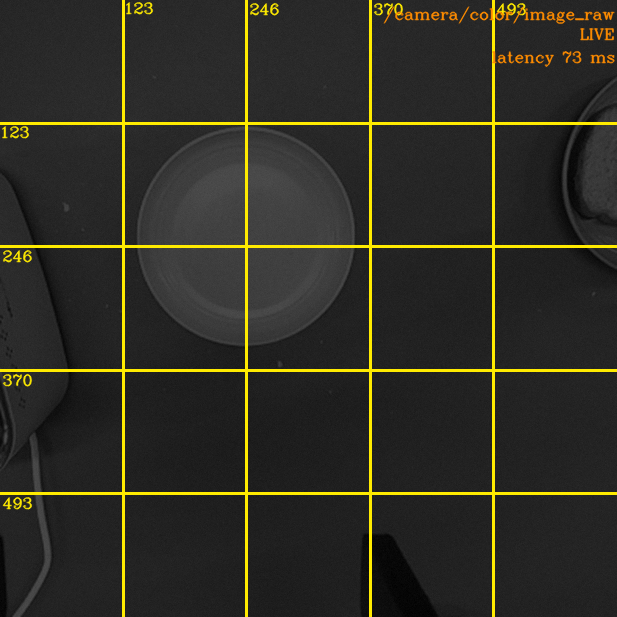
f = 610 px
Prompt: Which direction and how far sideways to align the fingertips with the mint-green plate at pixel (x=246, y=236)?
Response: 3.0 centimetres right

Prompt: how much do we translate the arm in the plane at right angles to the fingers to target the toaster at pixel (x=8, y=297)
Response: 15.6 centimetres left, 5.2 centimetres up

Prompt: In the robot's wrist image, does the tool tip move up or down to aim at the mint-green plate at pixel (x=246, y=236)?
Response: up

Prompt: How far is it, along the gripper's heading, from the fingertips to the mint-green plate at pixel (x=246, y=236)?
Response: 41.2 centimetres

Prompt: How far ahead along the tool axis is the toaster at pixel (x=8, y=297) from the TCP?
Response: 30.7 centimetres

